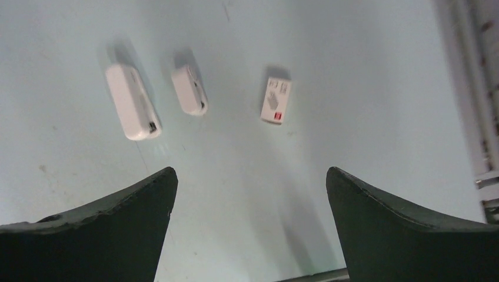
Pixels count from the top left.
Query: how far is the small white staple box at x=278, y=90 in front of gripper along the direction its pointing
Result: Still 0.178 m.
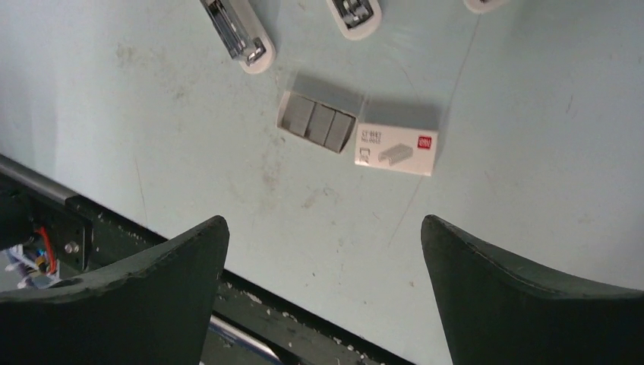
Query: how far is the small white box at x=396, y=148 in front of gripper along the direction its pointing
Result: Still 0.078 m.
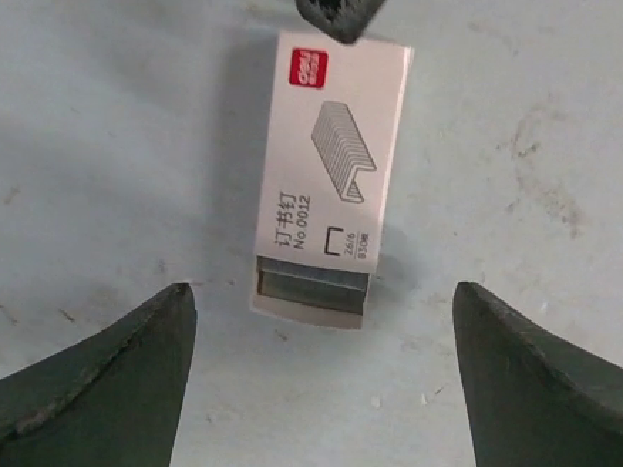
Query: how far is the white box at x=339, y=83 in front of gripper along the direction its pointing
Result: Still 0.031 m.
